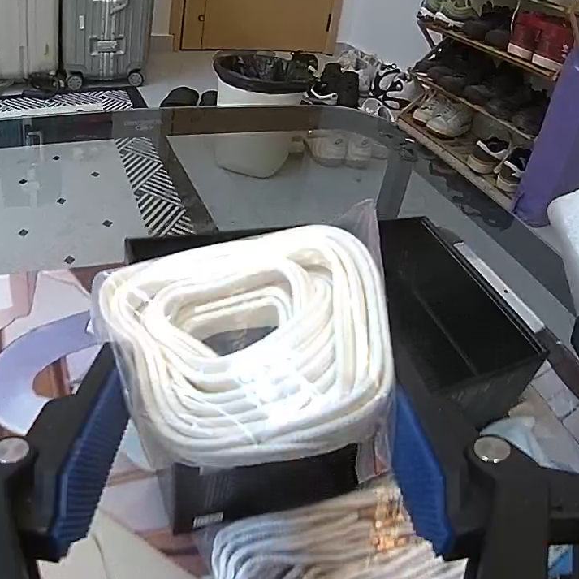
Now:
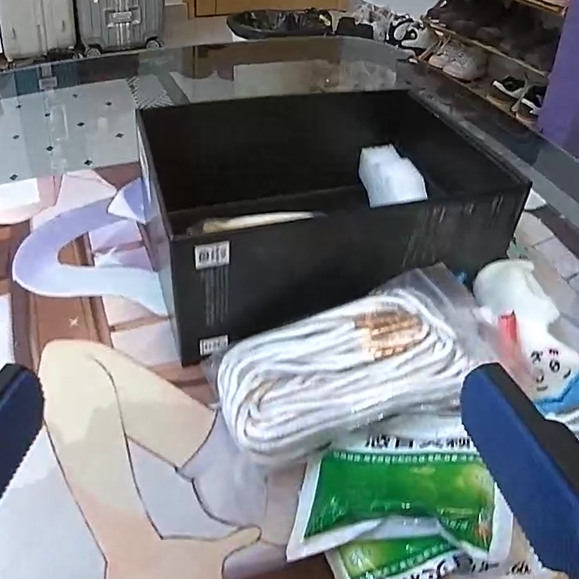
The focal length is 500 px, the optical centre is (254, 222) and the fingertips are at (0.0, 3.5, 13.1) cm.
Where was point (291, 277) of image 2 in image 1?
[292, 461]
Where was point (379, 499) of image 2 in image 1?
out of view
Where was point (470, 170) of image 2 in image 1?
[487, 332]
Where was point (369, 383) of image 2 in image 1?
out of view
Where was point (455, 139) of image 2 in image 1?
[474, 291]
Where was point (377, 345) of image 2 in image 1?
[379, 537]
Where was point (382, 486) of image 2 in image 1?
out of view
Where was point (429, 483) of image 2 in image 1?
out of view
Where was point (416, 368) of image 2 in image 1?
[417, 571]
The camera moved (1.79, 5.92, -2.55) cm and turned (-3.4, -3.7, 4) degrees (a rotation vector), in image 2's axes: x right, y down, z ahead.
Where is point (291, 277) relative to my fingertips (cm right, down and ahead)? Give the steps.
Same point in image 1: (292, 461)
Lens distortion: too large to triangulate
Depth by eye ≈ 20.2 cm
Right of the camera = (x - centre x) · depth / focal length = (291 - 254) · 20.2 / 500 = 1.5 cm
Down from the camera = (y - centre y) · depth / focal length = (277 - 222) · 20.2 / 500 = 2.2 cm
From the fingertips = (right, down, depth) - fingertips = (1.5, 2.2, 20.2) - (0.0, 3.5, 13.1) = (1.5, -1.3, 7.1) cm
Between the fingers? no
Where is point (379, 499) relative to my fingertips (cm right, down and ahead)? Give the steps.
Same point in image 1: out of view, so can't triangulate
Depth by eye ≈ 14.4 cm
Right of the camera ≈ 4.2 cm
Down from the camera ≈ 9.2 cm
From the fingertips = (right, down, depth) - fingertips = (4.2, 9.2, 14.4) - (0.0, 3.5, 13.1) = (4.2, 5.7, 1.3) cm
Between the fingers? no
